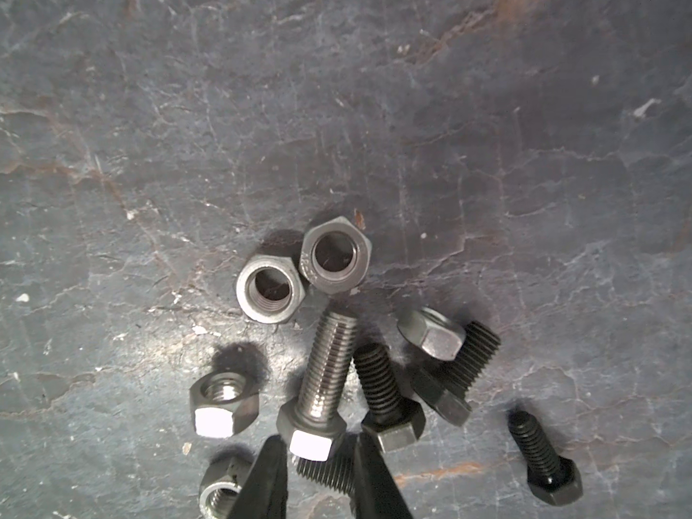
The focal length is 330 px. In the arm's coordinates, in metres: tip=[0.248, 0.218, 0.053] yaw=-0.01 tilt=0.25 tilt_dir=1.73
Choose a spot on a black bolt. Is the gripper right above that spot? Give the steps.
Black bolt: pixel (556, 485)
Where the gripper would land: (321, 401)
Offset right in the picture ≈ 0.093 m
Offset up in the picture ≈ -0.035 m
Picture right, in the arm's axes = (cos(yaw), sin(yaw)) = (cos(-0.01), sin(-0.01)) = (1.000, -0.010)
Picture up, in the arm's axes = (-sin(yaw), cos(yaw)) = (0.010, 1.000)
Move = offset right * picture right + offset up * picture up = 0.093 * (1.000, -0.010) + (-0.035) * (0.010, 1.000) = (0.093, -0.036) m
Target = tip + move = (0.248, 0.218) + (0.093, -0.036) = (0.341, 0.182) m
Length of the move = sqrt(0.093^2 + (-0.036)^2) = 0.100 m
Lined up (within 0.02 m)? 0.100 >= 0.02, so no
